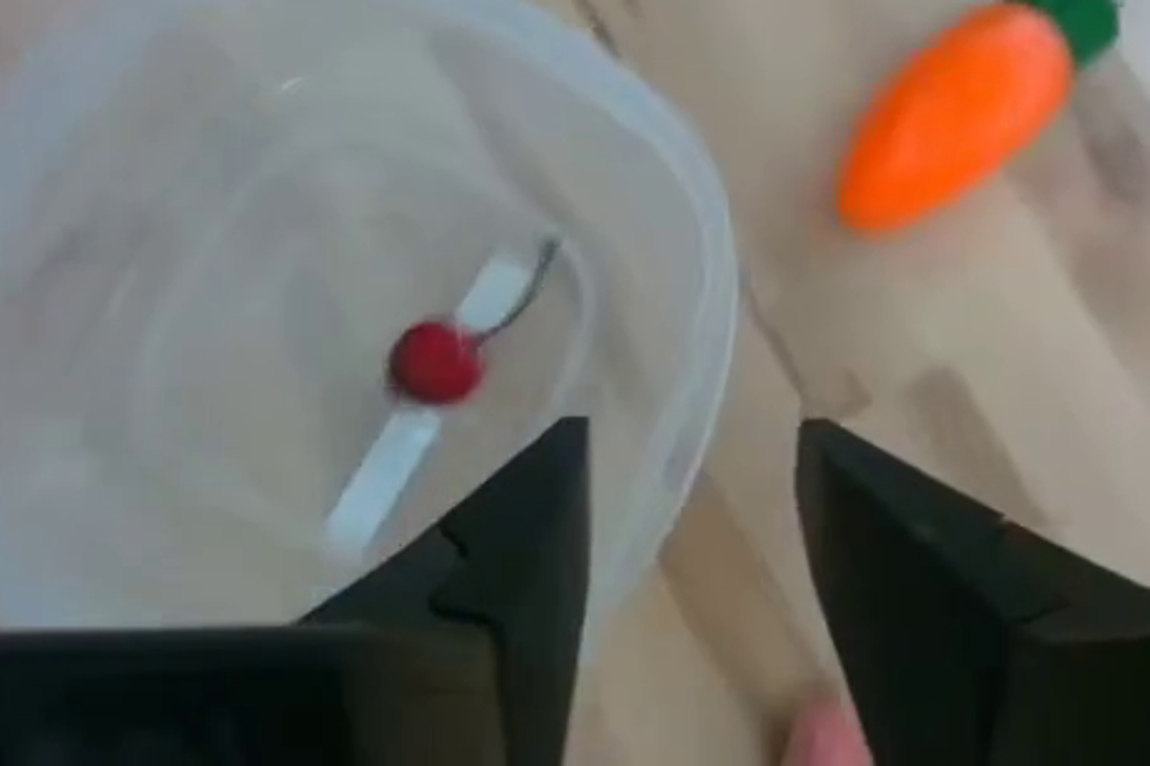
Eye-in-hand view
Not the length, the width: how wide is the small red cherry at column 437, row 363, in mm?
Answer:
24 millimetres.
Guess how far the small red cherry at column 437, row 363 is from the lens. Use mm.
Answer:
214 millimetres.
